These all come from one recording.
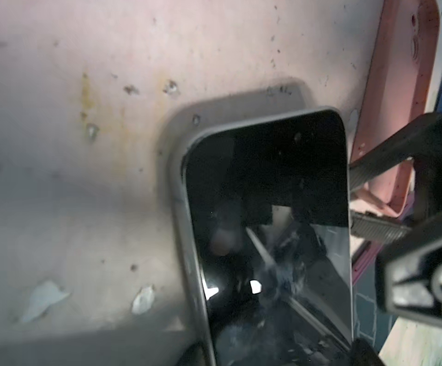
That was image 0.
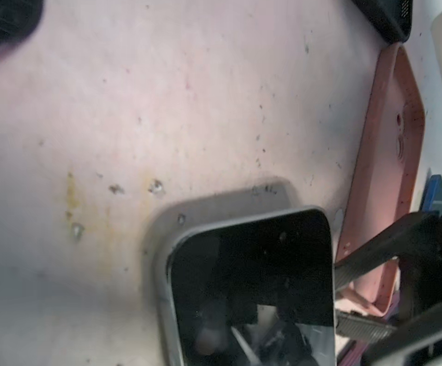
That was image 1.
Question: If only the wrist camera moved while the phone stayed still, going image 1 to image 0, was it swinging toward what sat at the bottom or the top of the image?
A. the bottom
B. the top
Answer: A. the bottom

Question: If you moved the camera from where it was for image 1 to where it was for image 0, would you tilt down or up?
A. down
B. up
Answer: A. down

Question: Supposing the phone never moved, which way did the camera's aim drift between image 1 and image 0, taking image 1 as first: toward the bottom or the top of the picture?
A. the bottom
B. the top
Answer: A. the bottom

